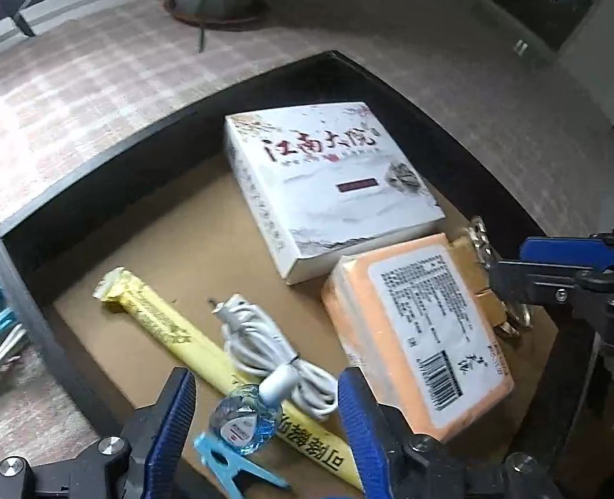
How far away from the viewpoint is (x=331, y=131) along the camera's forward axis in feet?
0.841

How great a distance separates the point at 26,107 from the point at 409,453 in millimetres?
394

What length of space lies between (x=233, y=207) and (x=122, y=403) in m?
0.146

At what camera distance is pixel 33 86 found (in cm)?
26.3

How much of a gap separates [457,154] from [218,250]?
21.5cm

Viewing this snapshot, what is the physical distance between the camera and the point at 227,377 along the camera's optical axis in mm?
179

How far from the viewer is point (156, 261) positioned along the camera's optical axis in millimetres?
210

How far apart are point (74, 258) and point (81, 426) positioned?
105 mm

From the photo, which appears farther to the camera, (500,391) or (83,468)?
(500,391)

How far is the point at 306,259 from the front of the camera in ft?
0.667

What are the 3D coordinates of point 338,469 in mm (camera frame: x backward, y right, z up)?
(-171, 21, -121)

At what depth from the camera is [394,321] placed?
0.606ft

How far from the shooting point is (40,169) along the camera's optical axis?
0.747 ft

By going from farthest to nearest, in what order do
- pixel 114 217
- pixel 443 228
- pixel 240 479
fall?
pixel 443 228 → pixel 114 217 → pixel 240 479

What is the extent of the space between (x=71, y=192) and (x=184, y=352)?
4.51 inches

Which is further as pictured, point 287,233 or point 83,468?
point 287,233

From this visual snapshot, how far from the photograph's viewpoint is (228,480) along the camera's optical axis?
0.504ft

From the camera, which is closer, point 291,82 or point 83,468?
point 83,468

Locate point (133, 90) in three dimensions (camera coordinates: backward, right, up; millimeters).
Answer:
(-303, -169, 165)

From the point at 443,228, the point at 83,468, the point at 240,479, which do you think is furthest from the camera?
the point at 443,228

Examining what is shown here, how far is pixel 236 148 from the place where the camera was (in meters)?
0.233

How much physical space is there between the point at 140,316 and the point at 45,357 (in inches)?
2.48

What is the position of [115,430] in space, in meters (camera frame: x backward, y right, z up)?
(-0.124, -0.082, -0.078)
